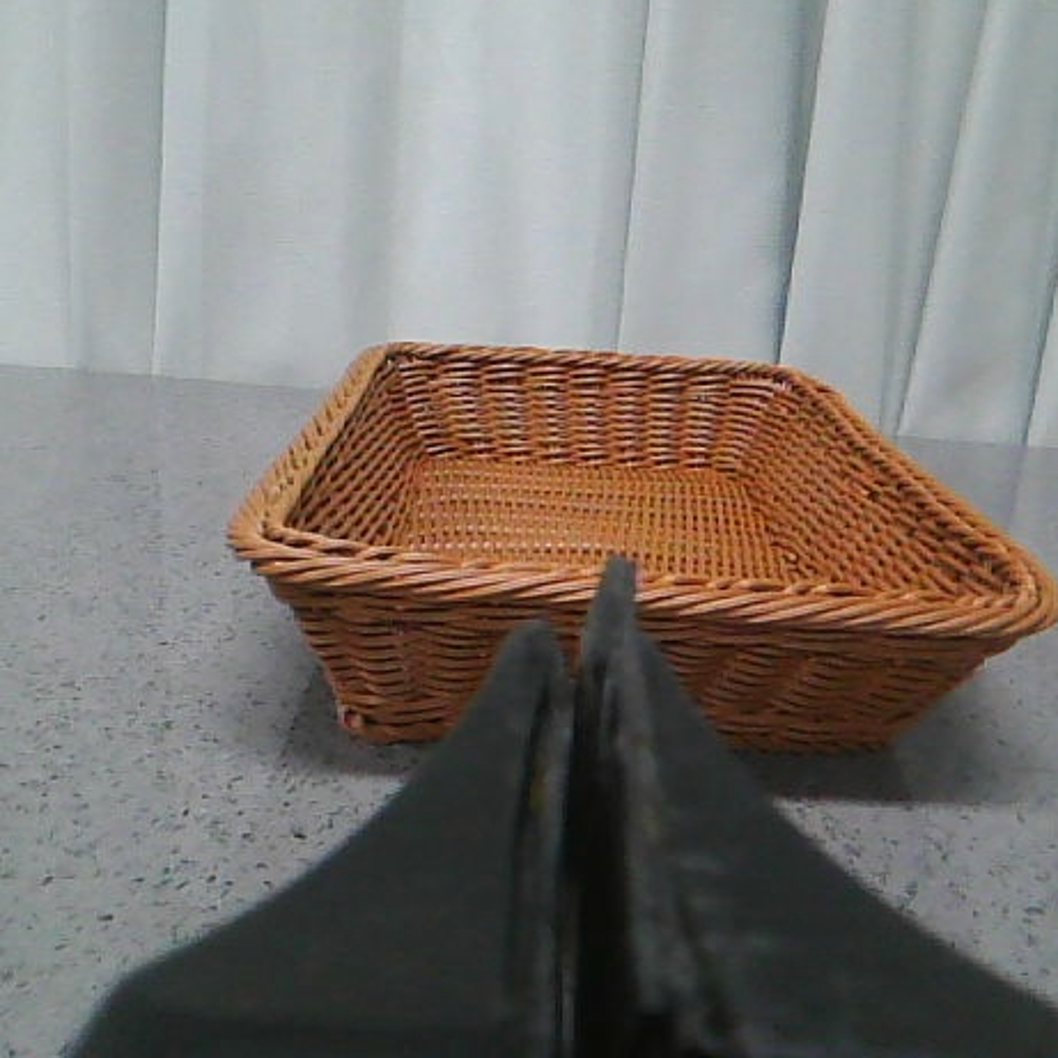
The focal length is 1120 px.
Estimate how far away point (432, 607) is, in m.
0.30
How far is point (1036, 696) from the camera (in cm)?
41.2
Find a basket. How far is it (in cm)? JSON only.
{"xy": [453, 501], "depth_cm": 53.7}
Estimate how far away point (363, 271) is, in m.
0.77
